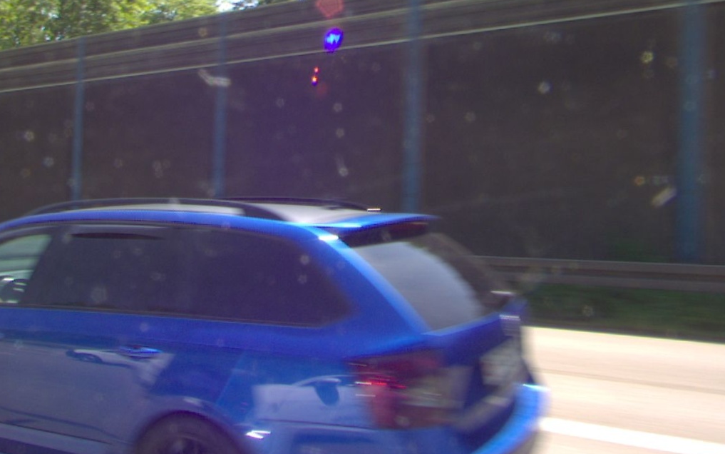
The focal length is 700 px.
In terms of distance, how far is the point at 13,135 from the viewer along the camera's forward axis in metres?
16.0

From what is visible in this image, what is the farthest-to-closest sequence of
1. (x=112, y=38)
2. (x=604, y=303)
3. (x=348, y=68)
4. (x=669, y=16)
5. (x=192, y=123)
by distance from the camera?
(x=112, y=38) > (x=192, y=123) > (x=348, y=68) > (x=669, y=16) > (x=604, y=303)

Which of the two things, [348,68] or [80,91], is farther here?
[80,91]

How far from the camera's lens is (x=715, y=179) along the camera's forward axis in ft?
32.4

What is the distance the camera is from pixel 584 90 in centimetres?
1056

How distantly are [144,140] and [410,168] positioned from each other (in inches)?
235

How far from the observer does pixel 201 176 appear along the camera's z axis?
535 inches

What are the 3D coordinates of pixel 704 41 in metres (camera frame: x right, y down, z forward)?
(4.58, -2.43, 9.98)

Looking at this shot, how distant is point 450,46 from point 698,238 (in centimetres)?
449

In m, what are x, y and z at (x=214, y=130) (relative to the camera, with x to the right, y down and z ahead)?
(-2.94, -1.82, 13.51)

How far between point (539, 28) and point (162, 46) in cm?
759

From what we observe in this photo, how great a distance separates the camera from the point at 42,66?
15680 mm

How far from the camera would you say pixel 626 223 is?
33.9 ft

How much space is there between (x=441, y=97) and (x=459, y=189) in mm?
1472

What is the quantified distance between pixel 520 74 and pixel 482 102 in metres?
0.68

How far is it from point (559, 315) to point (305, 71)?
6.07 meters

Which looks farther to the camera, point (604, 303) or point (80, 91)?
point (80, 91)

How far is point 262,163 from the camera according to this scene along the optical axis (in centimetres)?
1292

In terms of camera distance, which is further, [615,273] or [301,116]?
[301,116]

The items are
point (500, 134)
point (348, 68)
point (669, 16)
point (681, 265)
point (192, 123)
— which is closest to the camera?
point (681, 265)

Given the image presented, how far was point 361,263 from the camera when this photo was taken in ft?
8.80

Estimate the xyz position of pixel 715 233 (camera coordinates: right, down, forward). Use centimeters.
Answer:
(463, 6, 992)

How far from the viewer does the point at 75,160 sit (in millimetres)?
15131
